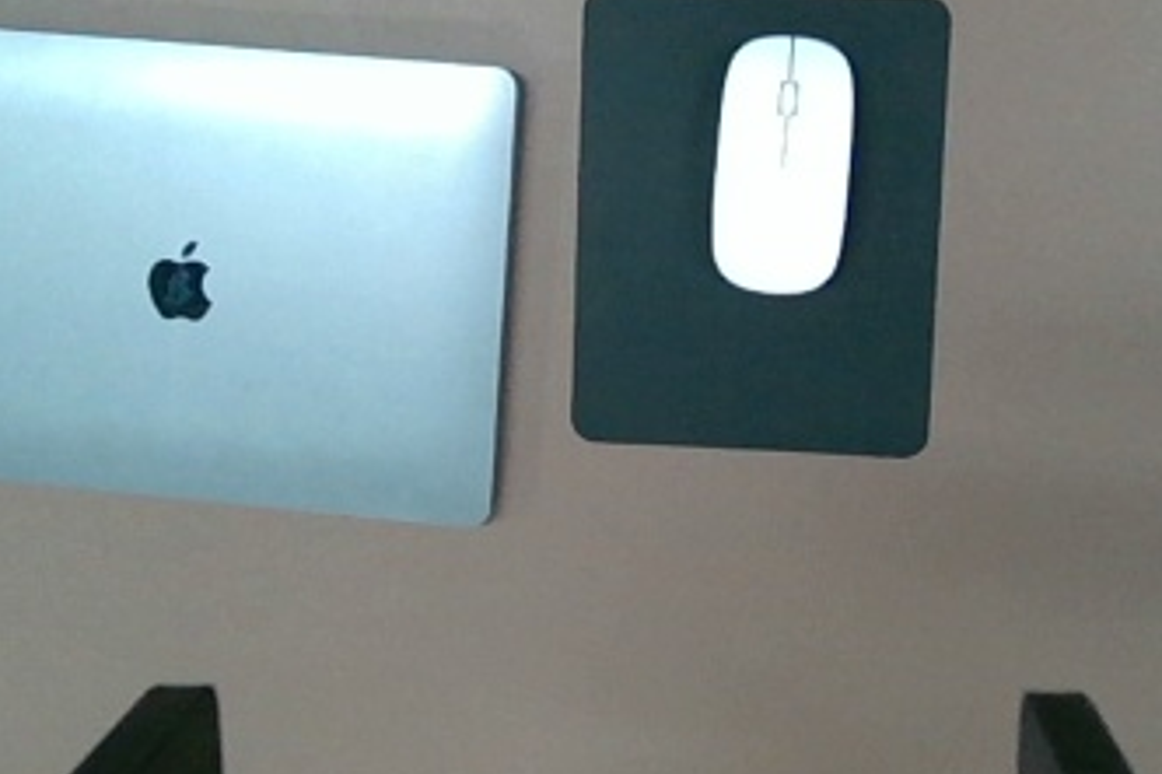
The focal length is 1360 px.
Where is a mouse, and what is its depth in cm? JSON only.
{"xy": [789, 85], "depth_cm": 60.1}
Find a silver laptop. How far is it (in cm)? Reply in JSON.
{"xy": [176, 267], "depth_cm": 62.9}
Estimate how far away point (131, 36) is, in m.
0.623
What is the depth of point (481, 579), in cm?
64.2
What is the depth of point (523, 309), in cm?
62.7
